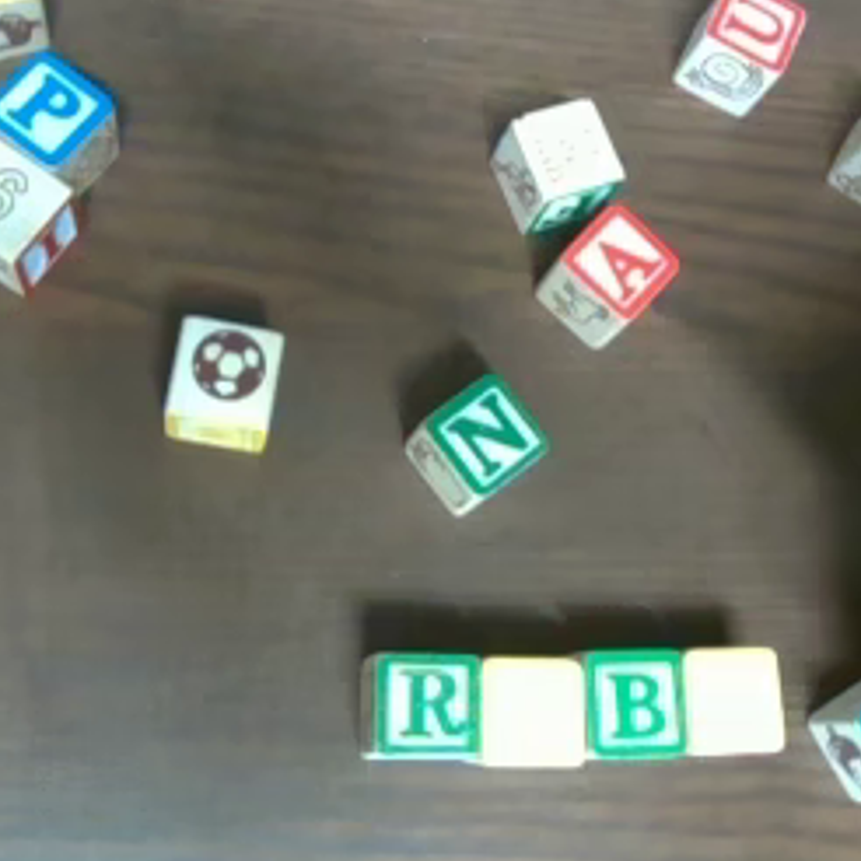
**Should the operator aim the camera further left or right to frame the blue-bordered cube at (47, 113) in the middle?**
left

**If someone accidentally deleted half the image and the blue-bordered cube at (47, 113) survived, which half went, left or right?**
right

